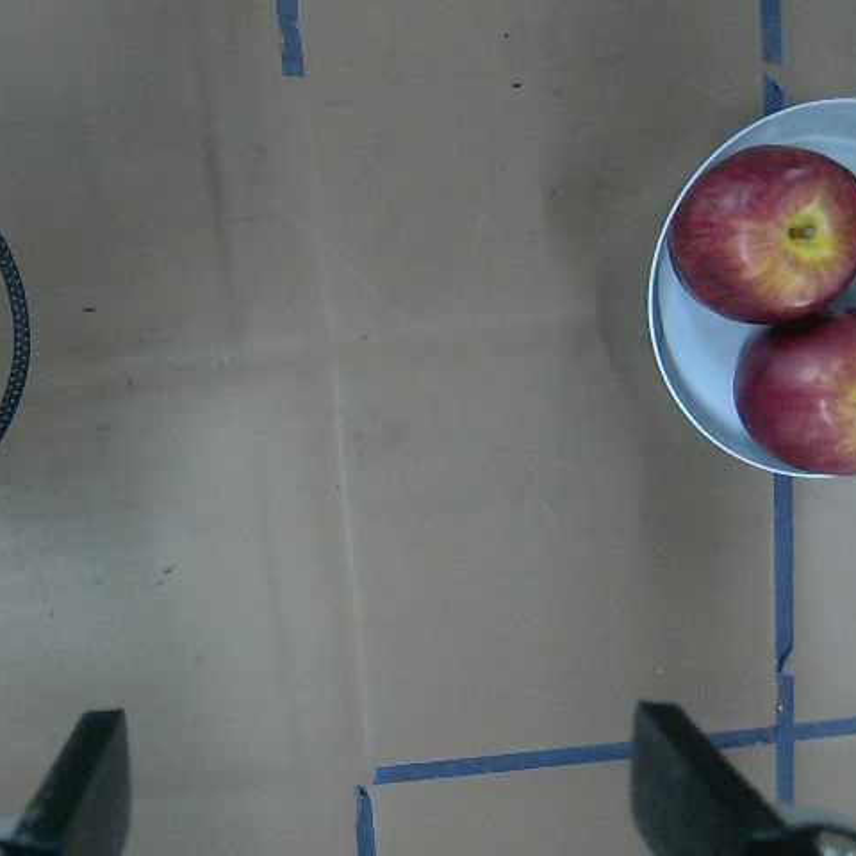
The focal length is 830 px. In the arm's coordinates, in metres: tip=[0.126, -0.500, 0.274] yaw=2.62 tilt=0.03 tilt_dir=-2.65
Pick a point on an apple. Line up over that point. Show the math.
Apple: at (771, 223)
Spot straight below the gripper: (332, 500)
Offset right in the picture ~ 0.186 m
Offset up in the picture ~ 0.128 m
Picture right, in the arm's axes = (cos(yaw), sin(yaw)) = (cos(2.62), sin(2.62)) = (-0.867, 0.498)
Picture up, in the arm's axes = (-sin(yaw), cos(yaw)) = (-0.498, -0.867)
Move = offset right * picture right + offset up * picture up = 0.186 * (-0.867, 0.498) + 0.128 * (-0.498, -0.867) = (-0.225, -0.018) m
Goal = tip + move = (0.126, -0.500) + (-0.225, -0.018) = (-0.099, -0.518) m
Length of the move = sqrt((-0.225)**2 + (-0.018)**2) = 0.226 m
Lined up to begin with (within 0.02 m)? 0.226 >= 0.02, so no
